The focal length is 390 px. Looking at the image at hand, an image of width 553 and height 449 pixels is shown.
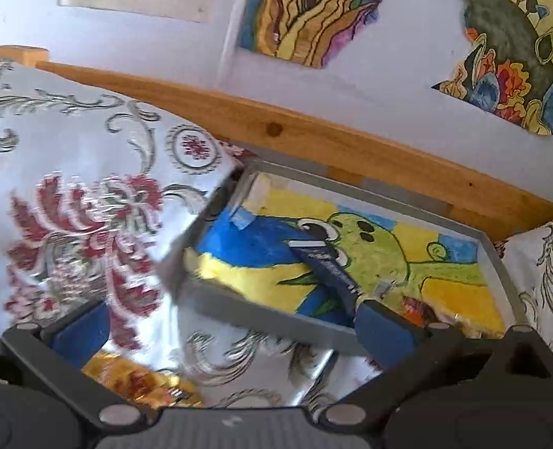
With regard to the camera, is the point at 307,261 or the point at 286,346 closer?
the point at 286,346

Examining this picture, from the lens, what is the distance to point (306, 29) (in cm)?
49.6

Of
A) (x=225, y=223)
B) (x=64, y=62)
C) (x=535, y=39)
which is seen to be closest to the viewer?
(x=225, y=223)

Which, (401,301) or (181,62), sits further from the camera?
(181,62)

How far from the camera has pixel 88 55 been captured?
52.3 centimetres

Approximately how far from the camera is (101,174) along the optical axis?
1.097 feet

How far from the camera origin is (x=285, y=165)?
0.513 m

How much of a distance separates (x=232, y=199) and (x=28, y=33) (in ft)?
1.621

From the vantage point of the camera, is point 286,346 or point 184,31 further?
point 184,31

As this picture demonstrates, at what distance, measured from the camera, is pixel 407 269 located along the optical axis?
17.62 inches

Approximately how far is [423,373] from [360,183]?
0.455 m

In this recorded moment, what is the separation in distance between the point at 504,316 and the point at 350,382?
0.779ft

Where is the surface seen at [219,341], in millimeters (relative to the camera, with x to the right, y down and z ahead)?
(-48, 103, 327)

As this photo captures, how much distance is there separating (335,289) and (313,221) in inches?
4.75

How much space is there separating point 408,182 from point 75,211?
0.412 meters

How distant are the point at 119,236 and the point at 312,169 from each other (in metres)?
0.283

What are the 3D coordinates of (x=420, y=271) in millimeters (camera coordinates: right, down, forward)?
(178, 58, 450)

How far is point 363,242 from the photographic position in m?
0.472

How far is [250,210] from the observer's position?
44.8cm

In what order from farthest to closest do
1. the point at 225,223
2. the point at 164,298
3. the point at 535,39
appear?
the point at 535,39
the point at 225,223
the point at 164,298

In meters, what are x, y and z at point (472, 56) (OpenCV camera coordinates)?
(0.303, -0.248, 0.490)

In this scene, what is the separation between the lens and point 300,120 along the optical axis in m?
0.486

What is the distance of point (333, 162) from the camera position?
1.659ft
